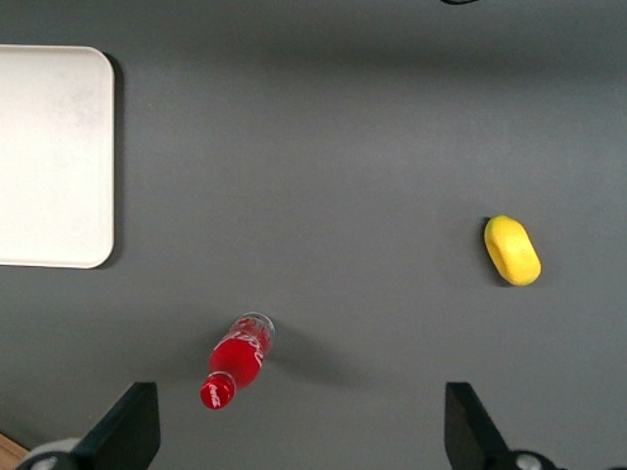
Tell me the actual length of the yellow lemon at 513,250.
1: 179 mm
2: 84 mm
2: 84 mm
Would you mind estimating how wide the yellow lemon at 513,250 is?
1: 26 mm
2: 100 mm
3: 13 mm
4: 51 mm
4: 51 mm
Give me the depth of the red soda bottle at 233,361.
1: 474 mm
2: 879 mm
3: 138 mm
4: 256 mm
1: 474 mm
